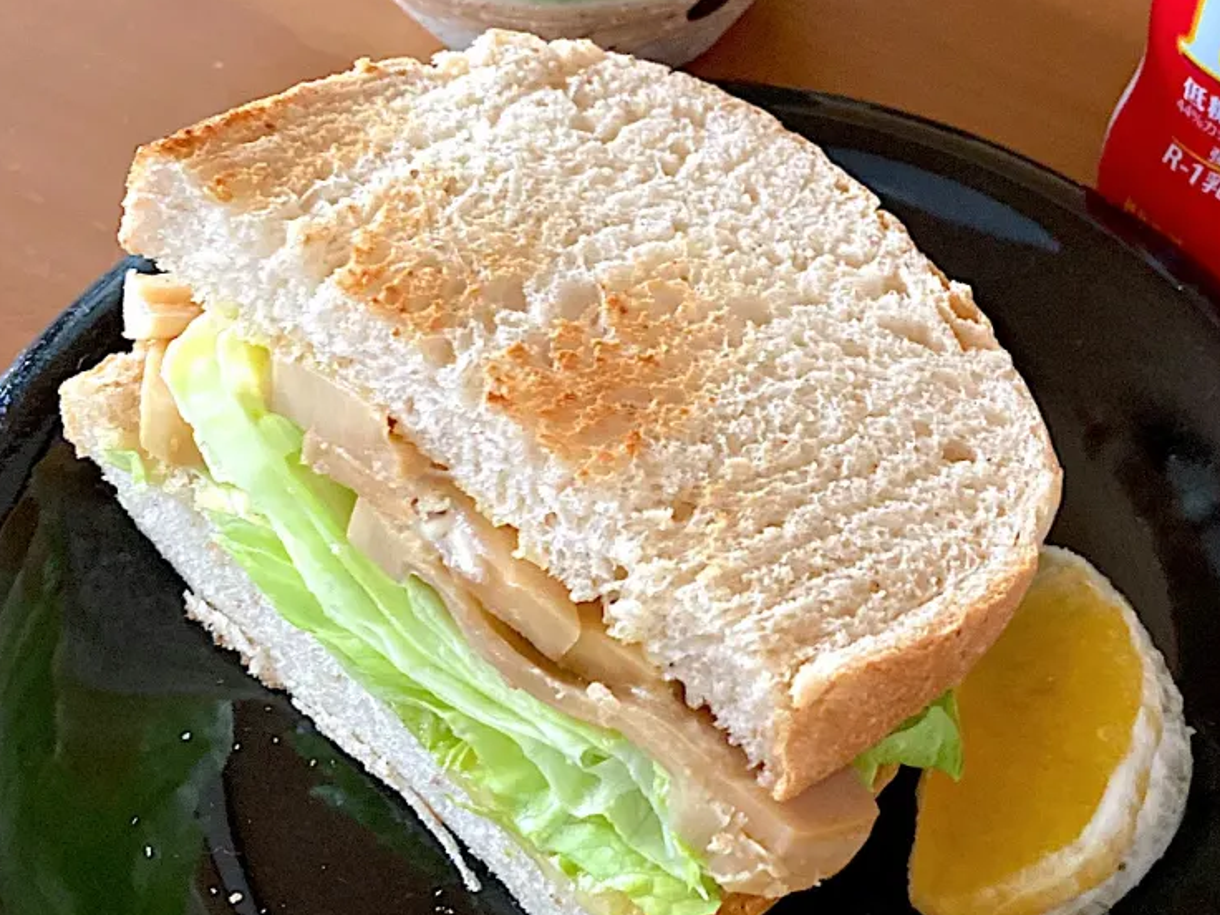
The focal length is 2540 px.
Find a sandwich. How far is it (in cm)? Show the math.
Pixel: (572, 473)
Edge pixels: (156, 141), (953, 761)
Apparent size = sqrt((953 - 156)**2 + (761 - 141)**2) = 1010 px
True size ~ 13.1 cm
Depth = focal length * true size / apparent size = 2540 * 13.1 / 1010 = 32.9 cm
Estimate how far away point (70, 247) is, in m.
0.378
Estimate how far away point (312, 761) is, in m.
0.335
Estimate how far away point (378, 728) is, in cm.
33.8
